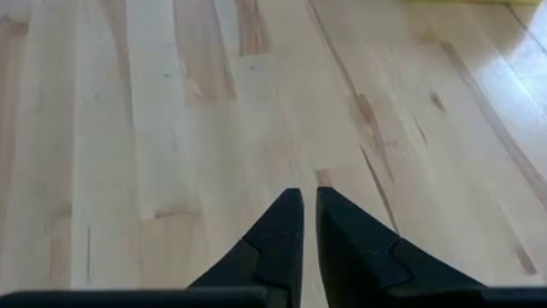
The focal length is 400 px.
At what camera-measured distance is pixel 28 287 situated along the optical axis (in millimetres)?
255

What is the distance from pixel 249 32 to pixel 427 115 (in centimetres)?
18.3

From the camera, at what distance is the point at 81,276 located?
0.260 meters

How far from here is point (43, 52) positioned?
0.358m

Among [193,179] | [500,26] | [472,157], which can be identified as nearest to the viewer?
[193,179]

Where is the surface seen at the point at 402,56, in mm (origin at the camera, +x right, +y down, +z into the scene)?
(123, -93, 376)

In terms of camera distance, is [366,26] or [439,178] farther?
[366,26]

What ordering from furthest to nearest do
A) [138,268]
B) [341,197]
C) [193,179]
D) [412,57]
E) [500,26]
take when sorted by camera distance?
[500,26] > [412,57] > [193,179] > [138,268] > [341,197]

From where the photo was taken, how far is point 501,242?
285 millimetres

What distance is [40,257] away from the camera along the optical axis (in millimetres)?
265

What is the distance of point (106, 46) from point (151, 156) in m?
0.130

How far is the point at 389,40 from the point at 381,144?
0.123 meters

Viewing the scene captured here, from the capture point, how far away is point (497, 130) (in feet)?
1.102

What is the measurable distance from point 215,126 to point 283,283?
10.73 inches

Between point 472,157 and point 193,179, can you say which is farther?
point 472,157

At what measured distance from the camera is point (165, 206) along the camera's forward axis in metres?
0.288

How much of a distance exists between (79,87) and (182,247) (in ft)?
0.565

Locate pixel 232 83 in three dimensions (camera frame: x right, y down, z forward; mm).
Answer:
(-36, -62, 350)

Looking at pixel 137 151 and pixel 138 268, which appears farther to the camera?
pixel 137 151

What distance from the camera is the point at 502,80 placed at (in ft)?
1.201

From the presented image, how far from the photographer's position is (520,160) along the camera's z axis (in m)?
0.322

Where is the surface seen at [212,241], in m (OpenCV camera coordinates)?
(-0.042, 0.060, 0.277)

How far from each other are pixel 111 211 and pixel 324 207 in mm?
229
